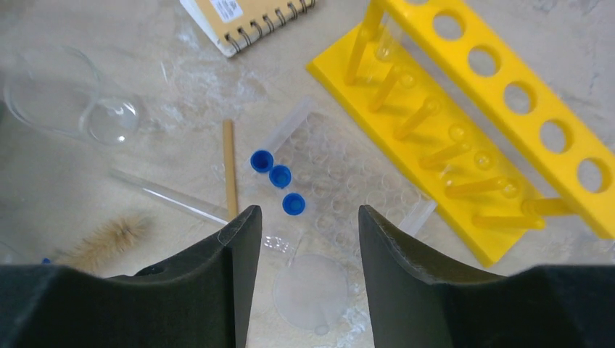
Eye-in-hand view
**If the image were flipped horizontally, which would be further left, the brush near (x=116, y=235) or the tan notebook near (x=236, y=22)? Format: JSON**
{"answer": "the tan notebook"}

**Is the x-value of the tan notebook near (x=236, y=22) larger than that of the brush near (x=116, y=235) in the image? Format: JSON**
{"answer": "yes"}

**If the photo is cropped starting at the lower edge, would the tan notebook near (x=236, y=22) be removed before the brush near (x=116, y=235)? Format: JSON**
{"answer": "no"}

